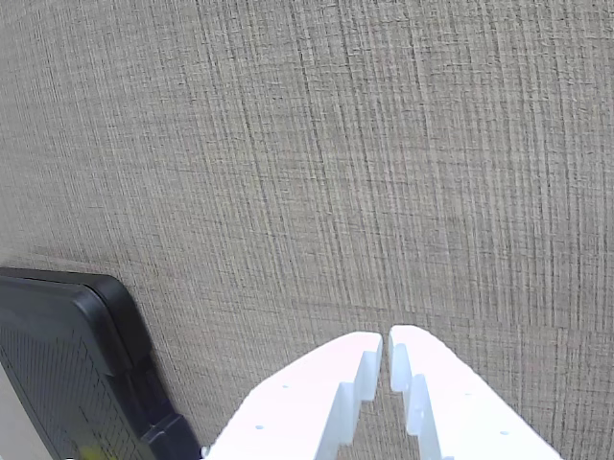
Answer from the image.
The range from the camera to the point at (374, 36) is 0.097 metres.
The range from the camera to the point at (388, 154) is 0.106 metres.
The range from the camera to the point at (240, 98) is 0.116 metres.
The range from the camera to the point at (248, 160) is 0.122 metres.
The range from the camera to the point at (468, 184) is 0.101 metres.
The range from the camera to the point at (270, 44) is 0.107 metres.
